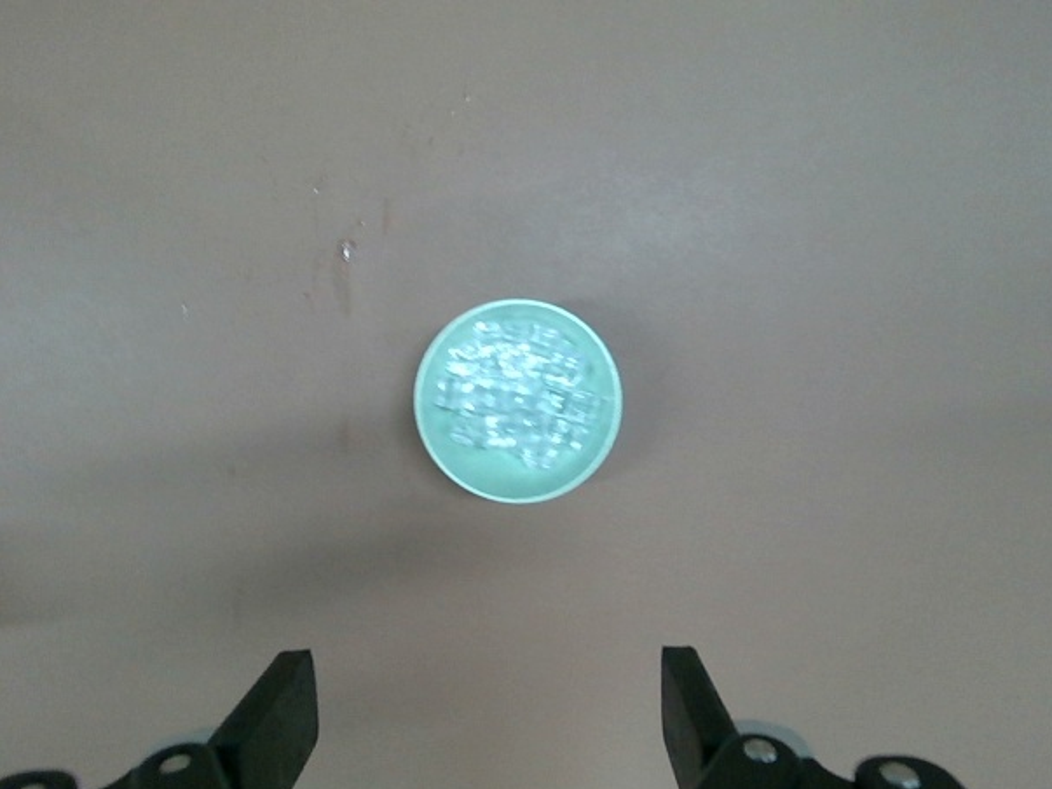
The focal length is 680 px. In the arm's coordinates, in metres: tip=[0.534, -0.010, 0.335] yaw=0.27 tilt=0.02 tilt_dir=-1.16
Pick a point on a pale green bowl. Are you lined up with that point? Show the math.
Pale green bowl: pixel (496, 475)
Spot straight below the gripper: (511, 443)
Gap right in the image ≈ -0.010 m
Gap up in the image ≈ -0.022 m
Image right, in the arm's axes = (cos(yaw), sin(yaw)) = (cos(0.27), sin(0.27)) = (0.964, 0.267)
Image up, in the arm's axes = (-sin(yaw), cos(yaw)) = (-0.267, 0.964)
Move = gap right × image right + gap up × image up = -0.010 × (0.964, 0.267) + (-0.022) × (-0.267, 0.964) = (-0.004, -0.024) m
Target = tip + move = (0.534, -0.010) + (-0.004, -0.024) = (0.530, -0.034) m
Length of the move = √((-0.004)² + (-0.024)²) = 0.024 m
Lined up (within 0.02 m)? 0.024 ≥ 0.02, so no
